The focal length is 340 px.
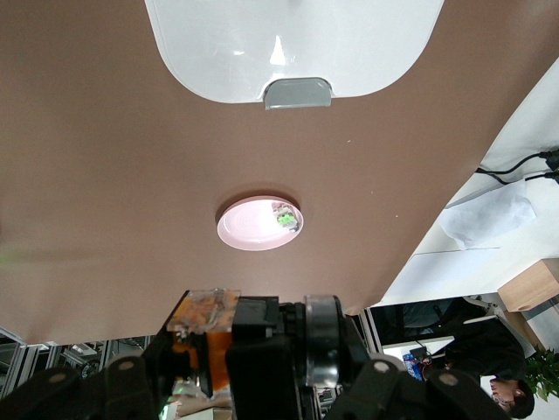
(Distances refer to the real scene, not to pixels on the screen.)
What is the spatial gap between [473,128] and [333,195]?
11.10 inches

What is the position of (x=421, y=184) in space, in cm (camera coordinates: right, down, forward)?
(29.2, -6.2, 71.0)

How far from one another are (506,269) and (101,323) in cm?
137.4

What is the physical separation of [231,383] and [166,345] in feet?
0.100

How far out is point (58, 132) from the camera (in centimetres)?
48.9

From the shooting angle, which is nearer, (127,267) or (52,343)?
(127,267)

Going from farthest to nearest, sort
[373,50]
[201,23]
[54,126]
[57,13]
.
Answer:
1. [54,126]
2. [57,13]
3. [373,50]
4. [201,23]

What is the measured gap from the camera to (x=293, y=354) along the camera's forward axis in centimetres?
12.3

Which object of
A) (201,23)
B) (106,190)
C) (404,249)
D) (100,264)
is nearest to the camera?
(201,23)

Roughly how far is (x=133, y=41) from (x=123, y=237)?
0.430 m

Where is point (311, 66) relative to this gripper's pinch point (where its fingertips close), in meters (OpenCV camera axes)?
(0.036, -0.193, 0.136)

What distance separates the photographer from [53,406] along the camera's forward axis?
0.094 meters

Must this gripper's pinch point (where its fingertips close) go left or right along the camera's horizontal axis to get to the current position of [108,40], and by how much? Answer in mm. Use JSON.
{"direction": "left", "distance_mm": 197}

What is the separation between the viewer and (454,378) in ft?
0.339

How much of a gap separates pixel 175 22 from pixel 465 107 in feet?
1.613

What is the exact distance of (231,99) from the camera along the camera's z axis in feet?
1.039

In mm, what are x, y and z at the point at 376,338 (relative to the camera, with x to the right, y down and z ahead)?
(336, 442, 1199)

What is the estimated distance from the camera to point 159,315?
3.490ft

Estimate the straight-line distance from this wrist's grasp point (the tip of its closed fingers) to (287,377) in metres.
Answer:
0.049

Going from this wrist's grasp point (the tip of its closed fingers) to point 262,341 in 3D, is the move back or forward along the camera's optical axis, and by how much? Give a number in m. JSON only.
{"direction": "back", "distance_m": 0.046}

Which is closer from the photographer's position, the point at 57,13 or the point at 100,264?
the point at 57,13

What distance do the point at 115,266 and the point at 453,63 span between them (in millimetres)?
794

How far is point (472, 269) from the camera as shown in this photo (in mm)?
1145

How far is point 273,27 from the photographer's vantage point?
26.8cm

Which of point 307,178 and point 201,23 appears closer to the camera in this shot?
point 201,23

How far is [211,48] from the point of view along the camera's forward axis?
0.905 feet

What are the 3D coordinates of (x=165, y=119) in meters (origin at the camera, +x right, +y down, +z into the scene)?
(-0.172, -0.139, 0.497)
